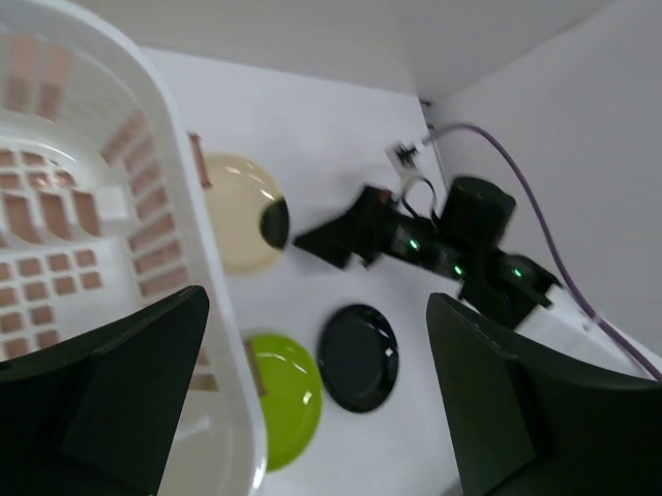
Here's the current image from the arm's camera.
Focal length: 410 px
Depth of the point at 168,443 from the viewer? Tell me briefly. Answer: Roughly 11.9 centimetres from the viewpoint.
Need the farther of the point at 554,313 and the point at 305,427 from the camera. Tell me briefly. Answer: The point at 305,427, I'd say.
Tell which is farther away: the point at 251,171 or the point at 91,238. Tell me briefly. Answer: The point at 251,171 is more distant.
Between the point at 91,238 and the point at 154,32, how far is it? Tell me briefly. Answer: Estimated: 25.3 centimetres.
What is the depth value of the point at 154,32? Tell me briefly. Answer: 46.1 centimetres, roughly.
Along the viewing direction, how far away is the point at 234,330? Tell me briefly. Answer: The point at 234,330 sits about 29.7 centimetres away.
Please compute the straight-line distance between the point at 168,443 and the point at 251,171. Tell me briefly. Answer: Just about 45.3 centimetres.
